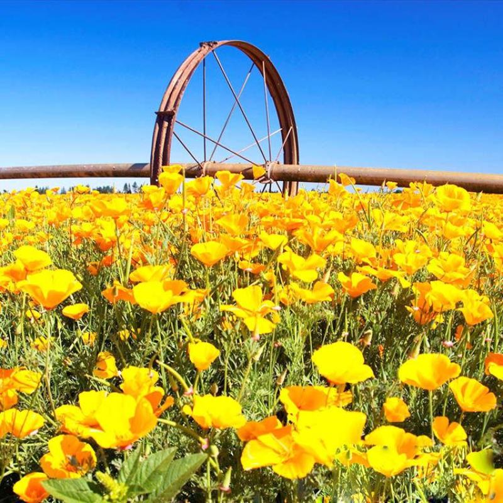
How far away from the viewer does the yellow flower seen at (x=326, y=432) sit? 25.1 inches
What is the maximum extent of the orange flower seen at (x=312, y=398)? 2.6 inches
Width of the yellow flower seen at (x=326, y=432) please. 2.4 inches
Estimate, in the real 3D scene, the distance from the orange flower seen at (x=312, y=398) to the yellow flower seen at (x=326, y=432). 2.9 inches
